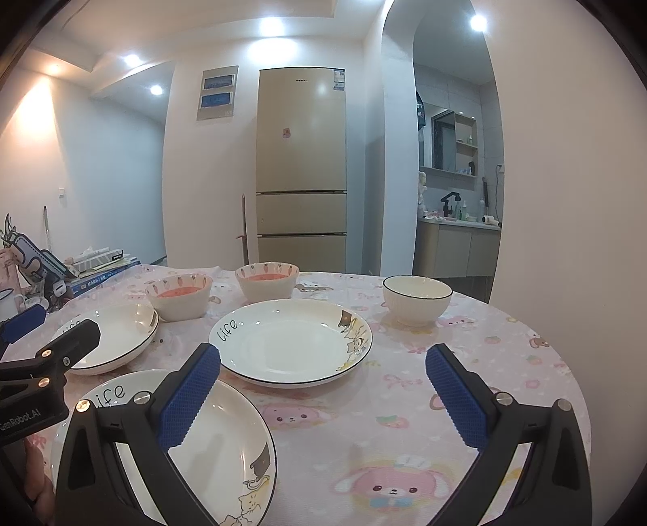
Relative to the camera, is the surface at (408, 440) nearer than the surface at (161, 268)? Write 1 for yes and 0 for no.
1
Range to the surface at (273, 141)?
1.257 metres, roughly.
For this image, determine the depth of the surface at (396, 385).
It's about 0.244 metres away.
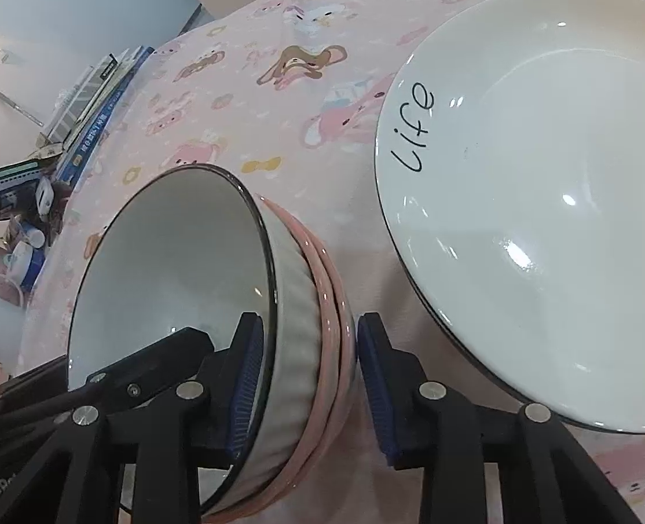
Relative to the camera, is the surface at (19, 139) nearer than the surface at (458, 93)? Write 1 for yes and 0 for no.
0
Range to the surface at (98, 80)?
0.459 metres, roughly.
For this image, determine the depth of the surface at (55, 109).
It's about 0.467 metres away.
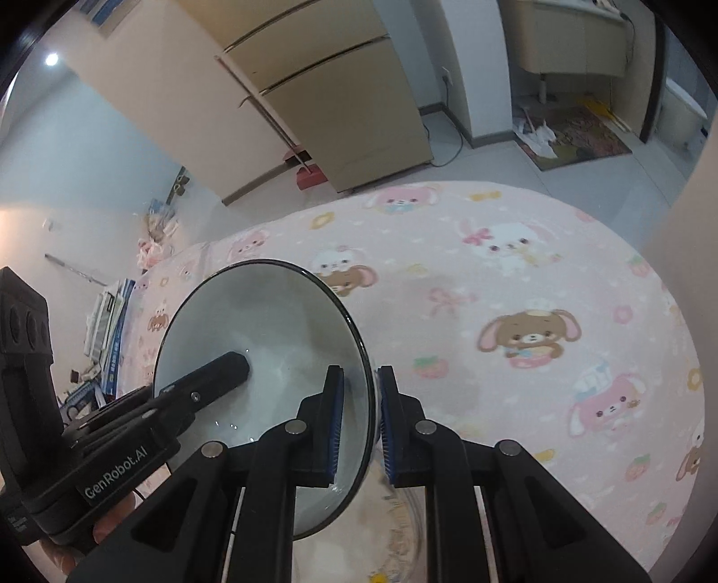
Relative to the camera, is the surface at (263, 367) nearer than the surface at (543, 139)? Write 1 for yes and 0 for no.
1
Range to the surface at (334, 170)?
1.192 metres, roughly.
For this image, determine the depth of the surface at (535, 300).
It's about 0.211 metres away.
